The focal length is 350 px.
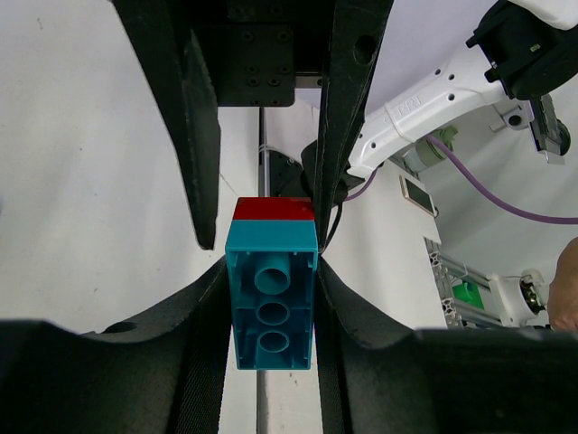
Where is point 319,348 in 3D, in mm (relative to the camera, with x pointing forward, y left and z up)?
(109, -10, -40)

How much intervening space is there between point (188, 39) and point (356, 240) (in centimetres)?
60.5

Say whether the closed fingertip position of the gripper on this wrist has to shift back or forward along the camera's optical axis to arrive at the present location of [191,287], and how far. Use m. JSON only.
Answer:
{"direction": "back", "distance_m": 0.044}

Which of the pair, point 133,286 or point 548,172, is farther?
point 548,172

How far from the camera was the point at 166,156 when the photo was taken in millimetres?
472

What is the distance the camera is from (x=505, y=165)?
1128 millimetres

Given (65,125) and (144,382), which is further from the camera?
(65,125)

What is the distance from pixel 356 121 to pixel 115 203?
0.34 m

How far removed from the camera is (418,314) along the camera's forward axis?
0.73 metres

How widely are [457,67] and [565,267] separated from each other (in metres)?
0.29

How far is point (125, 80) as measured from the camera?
0.48 meters

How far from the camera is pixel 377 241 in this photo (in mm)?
741

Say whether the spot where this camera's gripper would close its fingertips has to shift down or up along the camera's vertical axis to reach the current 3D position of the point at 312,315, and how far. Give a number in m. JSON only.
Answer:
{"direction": "down", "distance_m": 0.018}

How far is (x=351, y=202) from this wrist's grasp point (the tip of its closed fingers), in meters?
0.61

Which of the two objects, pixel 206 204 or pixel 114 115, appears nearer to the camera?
pixel 206 204

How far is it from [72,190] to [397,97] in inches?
15.11

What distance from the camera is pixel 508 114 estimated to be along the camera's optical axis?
62.8 cm

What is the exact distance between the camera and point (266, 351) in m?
0.14

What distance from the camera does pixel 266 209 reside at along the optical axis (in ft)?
0.46

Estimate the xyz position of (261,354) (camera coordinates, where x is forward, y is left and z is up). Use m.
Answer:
(0.142, 0.010, -0.054)

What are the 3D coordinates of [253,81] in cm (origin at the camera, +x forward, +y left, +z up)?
(16.5, 1.6, 6.4)

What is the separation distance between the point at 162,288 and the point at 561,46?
460 millimetres

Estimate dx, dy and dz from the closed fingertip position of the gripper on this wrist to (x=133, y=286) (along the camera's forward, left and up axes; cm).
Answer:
(22.0, 15.6, -5.2)

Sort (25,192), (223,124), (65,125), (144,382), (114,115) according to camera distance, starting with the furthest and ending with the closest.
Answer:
(223,124), (114,115), (65,125), (25,192), (144,382)

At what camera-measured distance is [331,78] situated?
0.12 m

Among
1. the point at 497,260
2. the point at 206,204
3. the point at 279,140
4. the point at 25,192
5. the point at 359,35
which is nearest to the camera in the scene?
the point at 359,35

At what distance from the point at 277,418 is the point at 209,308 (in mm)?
373
